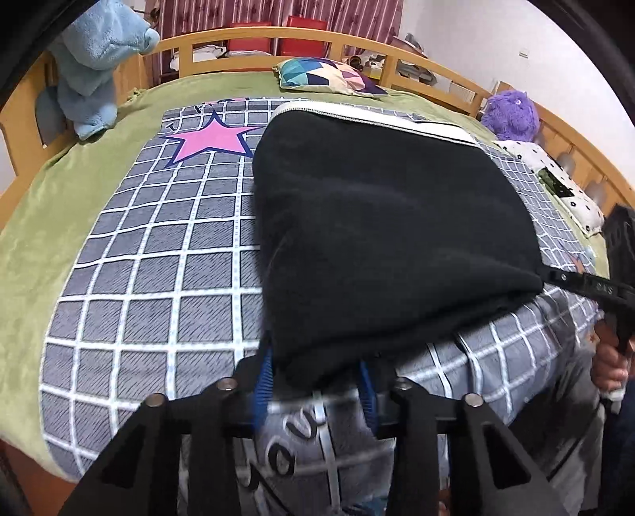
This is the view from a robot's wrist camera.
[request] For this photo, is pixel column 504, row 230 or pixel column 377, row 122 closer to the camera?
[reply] Comparing pixel column 504, row 230 and pixel column 377, row 122, the smaller distance from the camera belongs to pixel column 504, row 230.
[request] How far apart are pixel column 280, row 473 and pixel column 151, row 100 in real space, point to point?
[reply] The distance from pixel column 280, row 473 to pixel column 151, row 100 is 39.2 inches.
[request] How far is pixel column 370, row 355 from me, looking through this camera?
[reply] The distance from the camera to pixel column 370, row 355 is 4.2 inches.
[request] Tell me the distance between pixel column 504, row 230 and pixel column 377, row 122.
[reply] The 3D distance between pixel column 504, row 230 and pixel column 377, row 122 comes to 7.1 inches.
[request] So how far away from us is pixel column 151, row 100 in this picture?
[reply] The camera depth at pixel column 151, row 100 is 21.1 inches.
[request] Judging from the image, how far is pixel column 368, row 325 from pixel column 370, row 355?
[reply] The segment joining pixel column 368, row 325 and pixel column 370, row 355 has a length of 0.6 inches.
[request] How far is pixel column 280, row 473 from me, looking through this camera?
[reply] From the look of it, pixel column 280, row 473 is 3.9 inches from the camera.
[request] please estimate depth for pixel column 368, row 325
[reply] Pixel column 368, row 325 has a depth from the camera of 4.4 inches.
